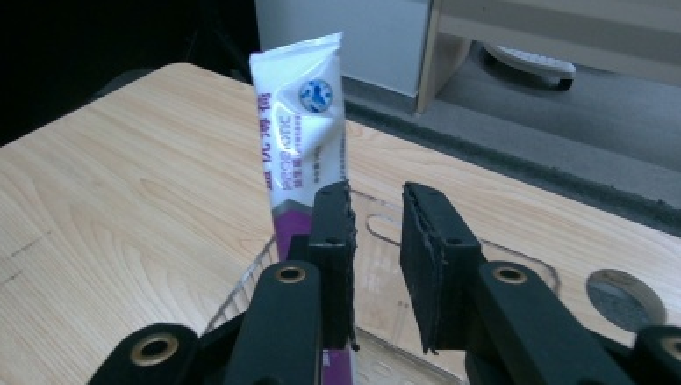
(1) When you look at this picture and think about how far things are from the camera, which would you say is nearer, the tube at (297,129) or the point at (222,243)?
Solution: Checking the tube at (297,129) against the point at (222,243), the one with less depth is the tube at (297,129).
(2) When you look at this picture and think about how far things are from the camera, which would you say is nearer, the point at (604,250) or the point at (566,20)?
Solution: Checking the point at (604,250) against the point at (566,20), the one with less depth is the point at (604,250).
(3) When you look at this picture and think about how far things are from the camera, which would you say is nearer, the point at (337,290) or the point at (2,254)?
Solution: Checking the point at (337,290) against the point at (2,254), the one with less depth is the point at (337,290).
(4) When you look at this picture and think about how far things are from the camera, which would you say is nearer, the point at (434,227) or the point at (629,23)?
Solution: Checking the point at (434,227) against the point at (629,23), the one with less depth is the point at (434,227).
